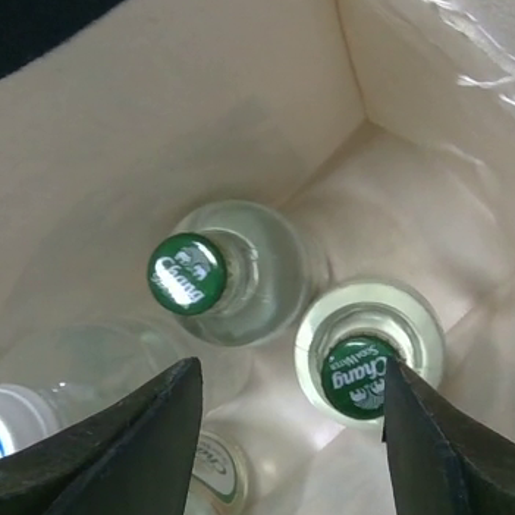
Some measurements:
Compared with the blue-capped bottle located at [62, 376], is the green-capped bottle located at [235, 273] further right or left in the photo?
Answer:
Right
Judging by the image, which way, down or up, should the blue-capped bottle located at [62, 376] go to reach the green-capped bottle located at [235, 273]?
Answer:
Up
